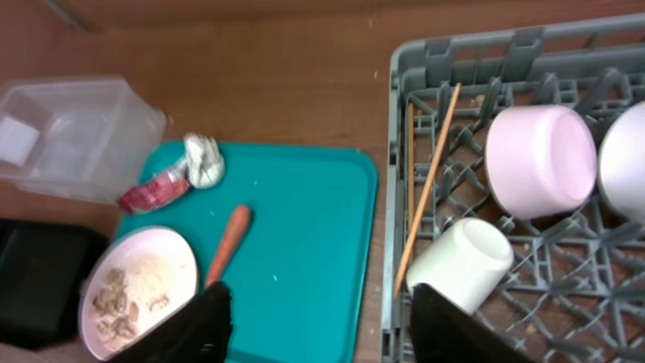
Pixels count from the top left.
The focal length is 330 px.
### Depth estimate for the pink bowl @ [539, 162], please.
Seen from the camera, the pink bowl @ [539, 162] lies at a depth of 29.4cm.

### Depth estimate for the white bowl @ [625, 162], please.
Seen from the camera, the white bowl @ [625, 162] lies at a depth of 29.0cm.

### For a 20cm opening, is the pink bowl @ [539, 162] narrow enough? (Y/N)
Y

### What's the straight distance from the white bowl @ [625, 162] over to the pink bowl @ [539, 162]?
Taking depth into account, the white bowl @ [625, 162] and the pink bowl @ [539, 162] are 7.4cm apart.

